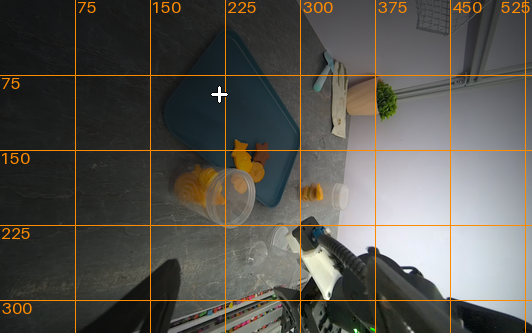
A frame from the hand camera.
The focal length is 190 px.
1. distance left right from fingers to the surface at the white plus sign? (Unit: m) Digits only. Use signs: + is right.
-0.086
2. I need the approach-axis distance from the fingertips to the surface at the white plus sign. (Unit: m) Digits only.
0.285
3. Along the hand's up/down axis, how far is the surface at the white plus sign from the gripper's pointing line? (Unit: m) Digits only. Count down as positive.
-0.040
